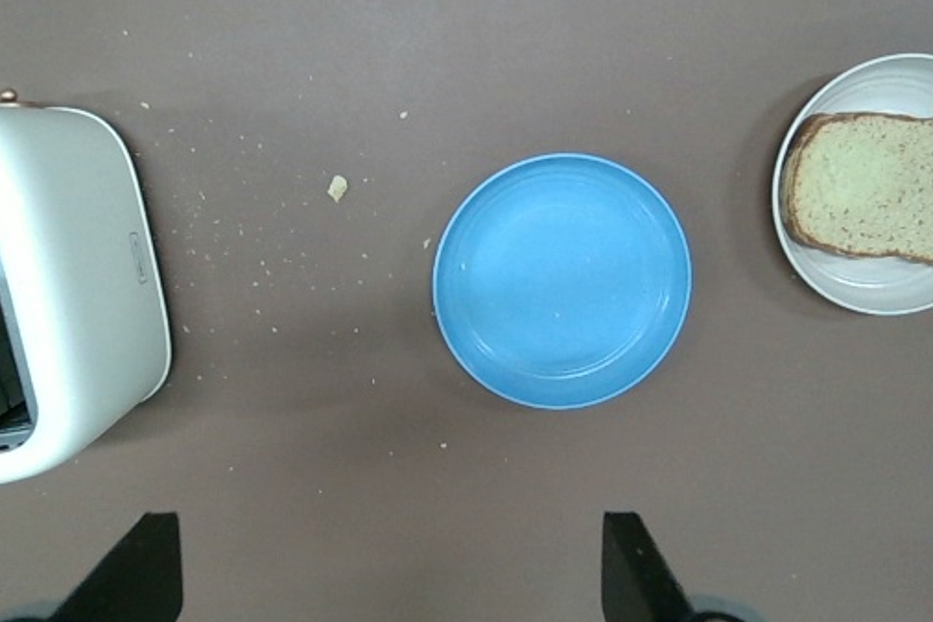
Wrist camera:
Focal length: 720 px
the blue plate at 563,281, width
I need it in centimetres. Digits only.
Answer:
20.2
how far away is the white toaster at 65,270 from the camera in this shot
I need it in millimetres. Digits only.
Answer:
417
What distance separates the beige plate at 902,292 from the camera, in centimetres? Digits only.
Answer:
56.5
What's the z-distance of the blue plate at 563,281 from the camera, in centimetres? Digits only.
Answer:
56.7
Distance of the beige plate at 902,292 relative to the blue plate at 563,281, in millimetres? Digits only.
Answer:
271
